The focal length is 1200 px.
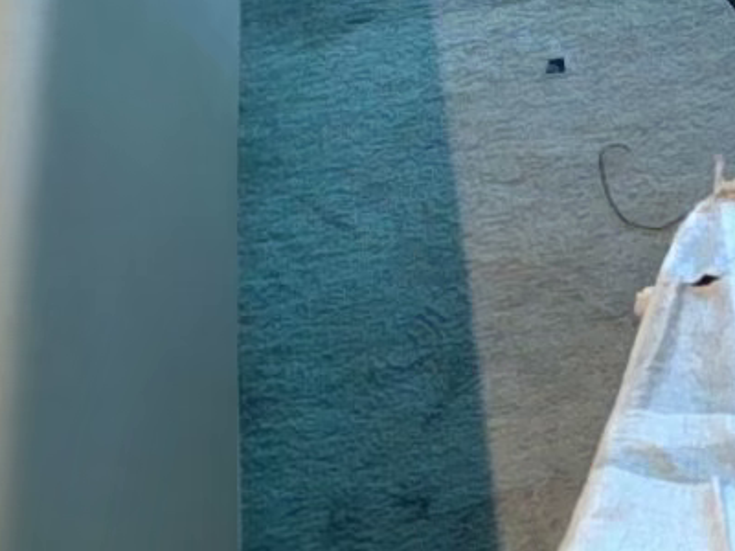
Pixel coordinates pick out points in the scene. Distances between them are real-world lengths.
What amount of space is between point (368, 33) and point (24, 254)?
673 mm

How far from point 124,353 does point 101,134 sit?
0.296ft

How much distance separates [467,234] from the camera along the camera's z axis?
908 mm

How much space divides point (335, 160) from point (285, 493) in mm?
286

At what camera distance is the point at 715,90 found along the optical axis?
0.939 metres

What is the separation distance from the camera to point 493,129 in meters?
0.963

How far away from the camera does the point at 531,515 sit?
2.526 ft

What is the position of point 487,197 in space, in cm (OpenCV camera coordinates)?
(9.5, -6.0, 92.5)

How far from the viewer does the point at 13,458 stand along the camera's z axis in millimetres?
387

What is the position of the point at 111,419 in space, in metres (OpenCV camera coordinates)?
(-0.088, 0.052, 0.457)

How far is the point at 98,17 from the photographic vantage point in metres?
0.530

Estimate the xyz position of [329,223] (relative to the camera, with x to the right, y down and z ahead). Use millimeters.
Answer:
(-24, -40, 943)

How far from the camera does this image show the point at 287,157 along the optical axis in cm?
99.2

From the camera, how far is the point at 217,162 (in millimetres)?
676

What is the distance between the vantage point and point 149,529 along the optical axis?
46.9 centimetres
